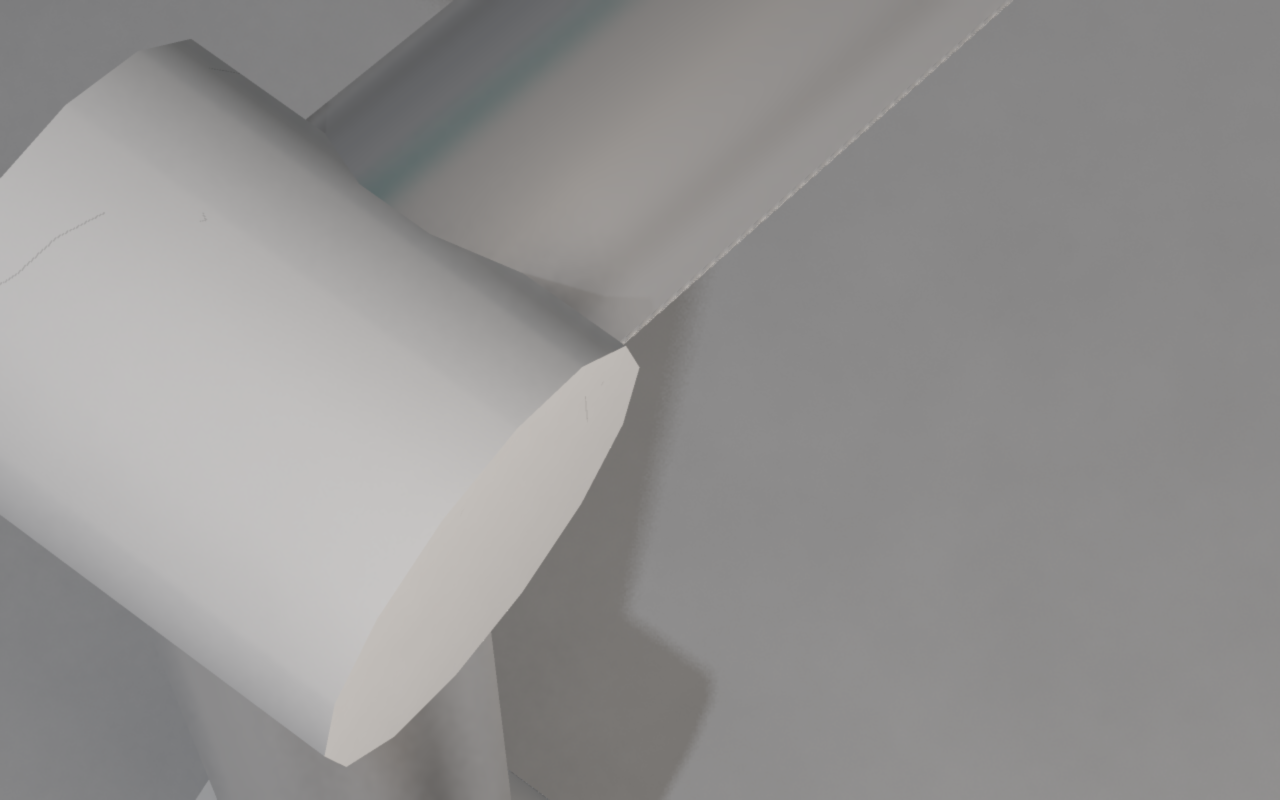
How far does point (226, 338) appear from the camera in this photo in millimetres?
718

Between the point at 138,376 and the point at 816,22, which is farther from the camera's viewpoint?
the point at 816,22

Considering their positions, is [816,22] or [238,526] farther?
[816,22]

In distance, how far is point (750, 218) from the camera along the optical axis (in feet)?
2.610

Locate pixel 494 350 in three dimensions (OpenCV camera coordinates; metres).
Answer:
(-0.026, -0.009, 0.724)

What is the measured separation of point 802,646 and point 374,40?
0.901ft

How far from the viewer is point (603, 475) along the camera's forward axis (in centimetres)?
141.5

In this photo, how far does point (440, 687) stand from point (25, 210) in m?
0.130

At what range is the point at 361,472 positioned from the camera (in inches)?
27.97

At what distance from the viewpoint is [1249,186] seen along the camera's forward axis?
57.51 inches

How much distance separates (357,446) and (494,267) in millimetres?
53

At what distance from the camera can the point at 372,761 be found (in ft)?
2.899

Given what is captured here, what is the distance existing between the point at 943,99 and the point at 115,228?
0.776 meters

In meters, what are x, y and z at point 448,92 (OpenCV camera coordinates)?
(-0.036, -0.058, 0.762)

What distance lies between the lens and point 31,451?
2.405 feet

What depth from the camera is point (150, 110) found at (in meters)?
0.739

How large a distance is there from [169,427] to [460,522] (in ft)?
0.178

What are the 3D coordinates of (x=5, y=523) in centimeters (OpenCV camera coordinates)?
(-21.9, 4.3, 140.4)

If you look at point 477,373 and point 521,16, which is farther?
point 521,16

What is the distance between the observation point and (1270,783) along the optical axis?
138.1 cm

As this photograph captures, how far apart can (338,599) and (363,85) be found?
0.114m
